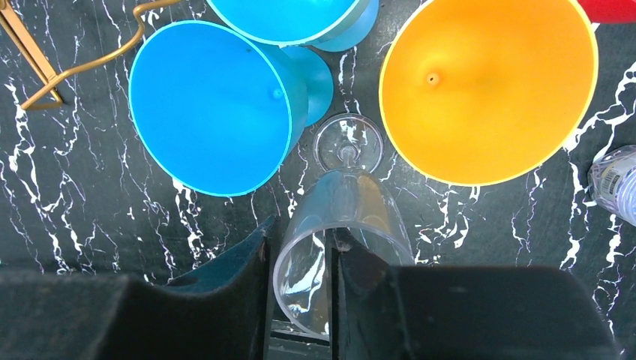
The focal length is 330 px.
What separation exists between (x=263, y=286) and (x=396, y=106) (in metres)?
0.116

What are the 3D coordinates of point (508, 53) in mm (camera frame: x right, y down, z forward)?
(104, -71, 176)

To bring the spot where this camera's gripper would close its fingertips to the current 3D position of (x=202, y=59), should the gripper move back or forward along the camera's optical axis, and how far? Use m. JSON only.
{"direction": "forward", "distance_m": 0.040}

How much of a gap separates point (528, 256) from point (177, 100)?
34.3 cm

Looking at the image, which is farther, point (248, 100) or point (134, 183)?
point (134, 183)

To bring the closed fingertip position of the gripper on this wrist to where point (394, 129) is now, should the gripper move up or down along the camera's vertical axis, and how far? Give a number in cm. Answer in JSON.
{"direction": "up", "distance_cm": 4.3}

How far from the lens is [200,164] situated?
0.610 feet

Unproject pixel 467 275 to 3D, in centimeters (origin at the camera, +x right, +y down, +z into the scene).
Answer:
(1.5, 1.0, 3.4)

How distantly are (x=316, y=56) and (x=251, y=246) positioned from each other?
0.233 meters

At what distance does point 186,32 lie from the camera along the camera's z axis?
151mm

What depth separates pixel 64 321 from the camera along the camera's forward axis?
30mm

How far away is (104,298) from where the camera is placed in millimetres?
34

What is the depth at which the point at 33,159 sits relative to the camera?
38.7cm

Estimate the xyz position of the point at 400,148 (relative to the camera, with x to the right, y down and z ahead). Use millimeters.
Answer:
(37, -16, 147)

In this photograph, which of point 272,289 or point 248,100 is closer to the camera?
point 272,289

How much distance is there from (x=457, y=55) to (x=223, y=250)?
1.026 feet

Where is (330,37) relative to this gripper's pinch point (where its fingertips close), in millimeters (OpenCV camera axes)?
(14, -89, 10)

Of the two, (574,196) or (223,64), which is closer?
(223,64)

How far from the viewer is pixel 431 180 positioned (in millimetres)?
314

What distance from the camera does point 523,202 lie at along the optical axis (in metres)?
0.306

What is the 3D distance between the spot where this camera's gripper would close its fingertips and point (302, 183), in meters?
0.189

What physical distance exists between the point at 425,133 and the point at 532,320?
0.178 m

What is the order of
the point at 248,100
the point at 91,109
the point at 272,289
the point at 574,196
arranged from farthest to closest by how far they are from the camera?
the point at 91,109, the point at 574,196, the point at 248,100, the point at 272,289

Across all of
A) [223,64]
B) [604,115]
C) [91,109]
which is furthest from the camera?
[91,109]

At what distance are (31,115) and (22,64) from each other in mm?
56

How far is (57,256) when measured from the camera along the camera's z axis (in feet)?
1.428

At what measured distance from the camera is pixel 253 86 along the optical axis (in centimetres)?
24.5
